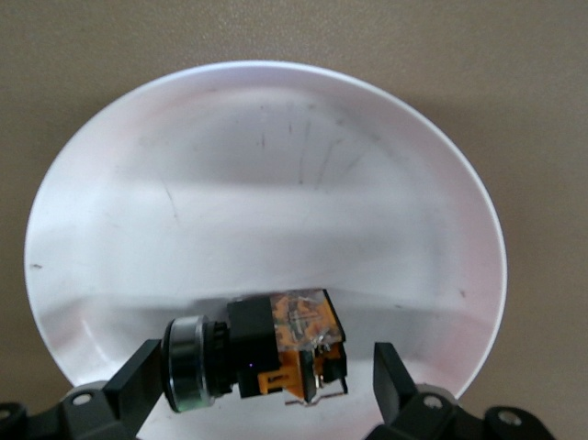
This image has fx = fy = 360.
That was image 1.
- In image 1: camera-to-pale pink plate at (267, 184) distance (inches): 5.4
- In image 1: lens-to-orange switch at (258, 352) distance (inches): 5.1
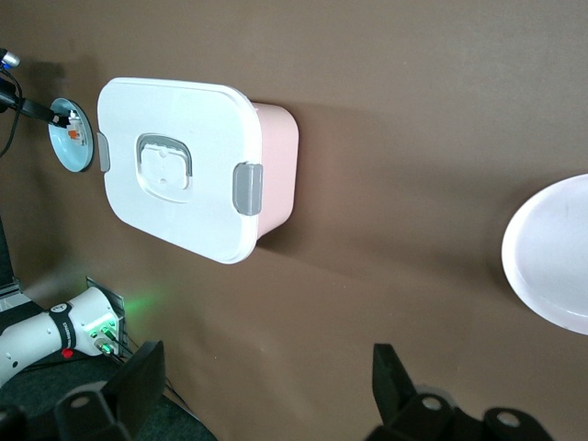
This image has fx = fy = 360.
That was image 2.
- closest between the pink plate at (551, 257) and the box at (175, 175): pink plate
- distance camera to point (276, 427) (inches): 30.1
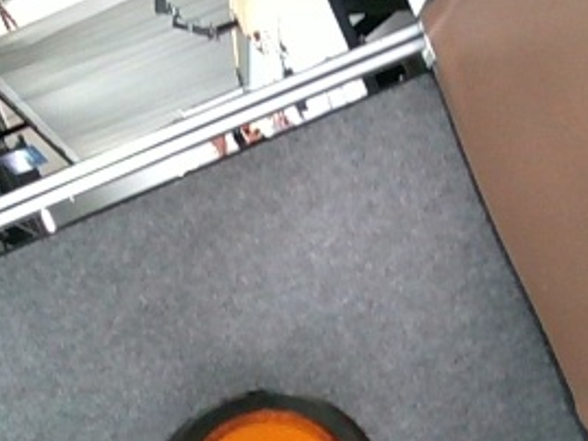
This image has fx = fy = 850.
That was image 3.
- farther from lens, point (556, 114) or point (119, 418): point (119, 418)
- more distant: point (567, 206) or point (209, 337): point (209, 337)
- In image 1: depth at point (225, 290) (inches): 6.1
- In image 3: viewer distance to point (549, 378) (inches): 56.1
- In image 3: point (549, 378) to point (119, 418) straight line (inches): 29.3
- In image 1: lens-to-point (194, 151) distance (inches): 5.2
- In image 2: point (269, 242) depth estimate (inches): 25.4
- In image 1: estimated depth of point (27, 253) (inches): 5.1
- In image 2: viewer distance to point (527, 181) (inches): 16.1
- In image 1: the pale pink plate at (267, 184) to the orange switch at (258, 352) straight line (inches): 2.5
